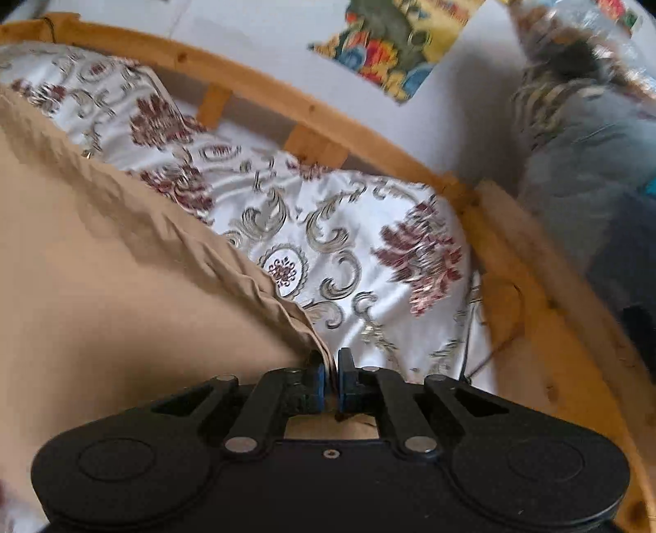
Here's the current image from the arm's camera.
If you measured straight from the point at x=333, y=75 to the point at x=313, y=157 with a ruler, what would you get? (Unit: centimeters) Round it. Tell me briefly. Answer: I'd say 18 centimeters.
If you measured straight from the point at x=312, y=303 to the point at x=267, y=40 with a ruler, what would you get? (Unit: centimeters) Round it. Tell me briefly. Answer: I'd say 53 centimeters.
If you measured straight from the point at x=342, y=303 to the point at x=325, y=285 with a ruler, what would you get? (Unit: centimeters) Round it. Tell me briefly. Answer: I'd say 3 centimeters.
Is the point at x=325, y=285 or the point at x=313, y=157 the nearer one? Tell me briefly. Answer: The point at x=325, y=285, I think.
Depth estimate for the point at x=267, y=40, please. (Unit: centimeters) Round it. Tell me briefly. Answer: Around 46 centimeters.
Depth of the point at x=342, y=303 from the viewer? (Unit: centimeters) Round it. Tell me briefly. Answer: Close to 35 centimeters.
